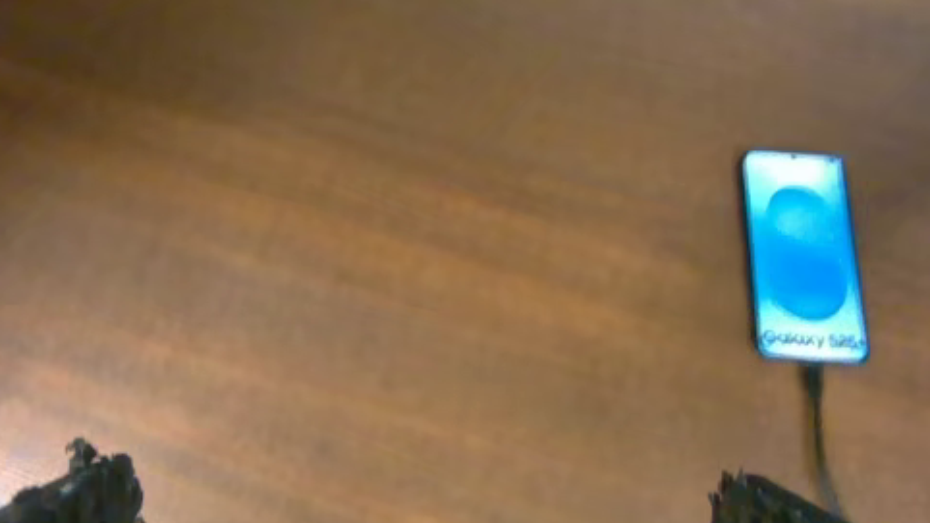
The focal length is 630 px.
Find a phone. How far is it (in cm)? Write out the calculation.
Pixel: (795, 192)
Endpoints: (751, 261), (855, 252)
Span in pixels = √((855 - 751)² + (261 - 252)²) = 104 px
Actual span ≈ 7.7 cm
Depth = focal length · actual span / span in pixels = 630 · 7.7 / 104 = 46.6 cm
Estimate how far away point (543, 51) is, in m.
0.505
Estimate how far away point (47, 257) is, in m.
0.436
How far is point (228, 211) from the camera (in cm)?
45.2
